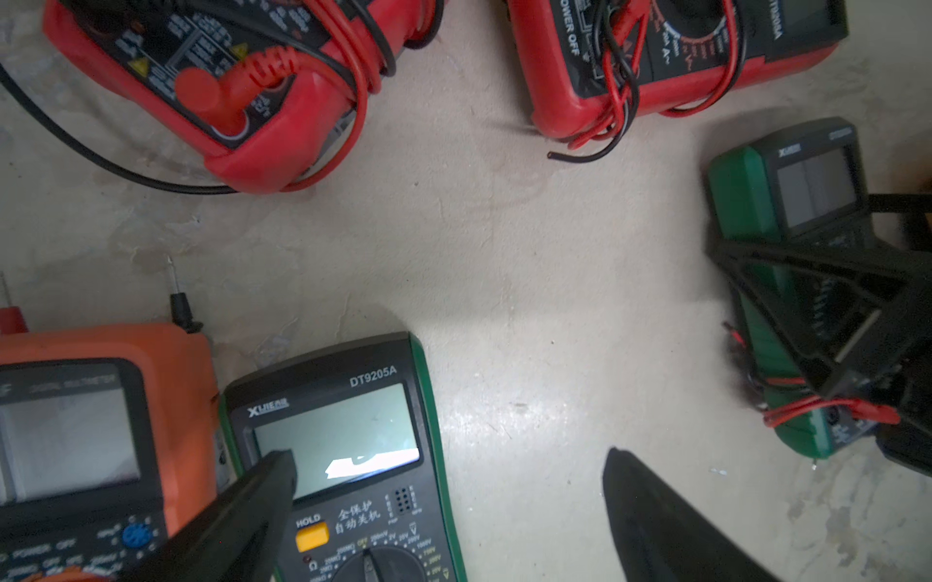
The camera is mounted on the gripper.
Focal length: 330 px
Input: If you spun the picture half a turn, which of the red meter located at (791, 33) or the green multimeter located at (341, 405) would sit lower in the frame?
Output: the red meter
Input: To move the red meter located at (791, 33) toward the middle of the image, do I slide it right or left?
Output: left
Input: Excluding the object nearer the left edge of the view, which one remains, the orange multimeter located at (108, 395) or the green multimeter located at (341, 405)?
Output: the green multimeter
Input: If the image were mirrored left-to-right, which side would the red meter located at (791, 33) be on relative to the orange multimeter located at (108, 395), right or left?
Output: left
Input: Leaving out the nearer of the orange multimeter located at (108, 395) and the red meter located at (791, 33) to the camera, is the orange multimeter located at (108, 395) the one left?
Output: no
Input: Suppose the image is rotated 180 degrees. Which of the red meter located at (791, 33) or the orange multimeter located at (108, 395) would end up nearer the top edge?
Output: the orange multimeter
